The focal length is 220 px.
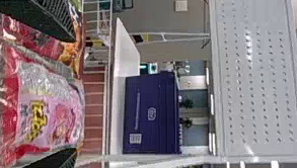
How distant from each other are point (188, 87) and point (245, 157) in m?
5.815

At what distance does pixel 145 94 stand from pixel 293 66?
991 mm

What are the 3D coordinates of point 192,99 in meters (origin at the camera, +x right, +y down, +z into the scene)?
(1.250, 0.442, 6.070)

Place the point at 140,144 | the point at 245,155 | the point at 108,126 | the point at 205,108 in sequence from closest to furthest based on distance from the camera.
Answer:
the point at 245,155, the point at 108,126, the point at 140,144, the point at 205,108

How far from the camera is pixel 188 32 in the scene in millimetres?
2303

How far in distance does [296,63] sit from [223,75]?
159 mm

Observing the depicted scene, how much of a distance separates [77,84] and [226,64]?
32.3 cm

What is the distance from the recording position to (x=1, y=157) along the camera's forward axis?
28.4 cm

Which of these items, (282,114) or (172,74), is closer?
(282,114)

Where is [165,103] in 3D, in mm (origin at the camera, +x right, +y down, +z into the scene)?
(106, 120, 1325)

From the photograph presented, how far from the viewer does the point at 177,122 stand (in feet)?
4.230

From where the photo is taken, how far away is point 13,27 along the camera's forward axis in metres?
0.337

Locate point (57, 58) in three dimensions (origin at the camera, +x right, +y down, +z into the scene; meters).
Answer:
(-0.178, -0.050, 0.446)

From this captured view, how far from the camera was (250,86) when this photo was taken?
0.458 metres

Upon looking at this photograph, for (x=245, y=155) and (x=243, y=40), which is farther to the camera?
(x=243, y=40)

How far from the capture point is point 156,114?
1.325 m

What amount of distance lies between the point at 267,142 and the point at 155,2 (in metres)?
2.269

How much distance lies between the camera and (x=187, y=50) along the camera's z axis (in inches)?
102.78

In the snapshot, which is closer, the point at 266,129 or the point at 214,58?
the point at 266,129

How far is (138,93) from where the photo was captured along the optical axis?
140.0cm

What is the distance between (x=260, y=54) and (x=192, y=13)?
6.548 ft

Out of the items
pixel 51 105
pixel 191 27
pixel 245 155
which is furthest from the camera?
pixel 191 27

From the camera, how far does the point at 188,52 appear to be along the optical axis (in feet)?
8.760
